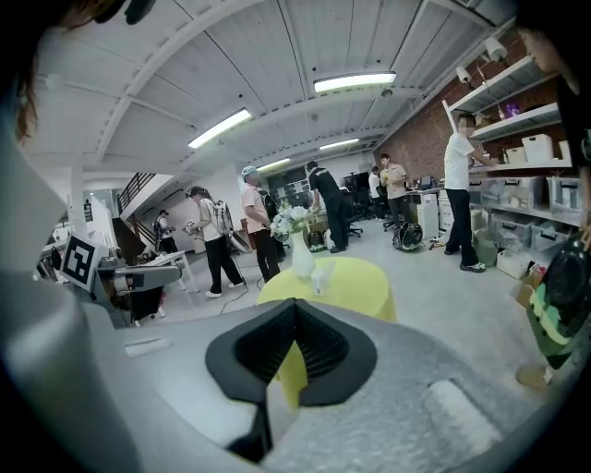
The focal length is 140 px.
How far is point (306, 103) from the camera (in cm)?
201.4
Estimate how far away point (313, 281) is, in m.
0.432
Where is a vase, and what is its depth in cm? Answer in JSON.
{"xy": [302, 259], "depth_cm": 56.0}
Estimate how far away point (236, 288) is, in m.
1.952
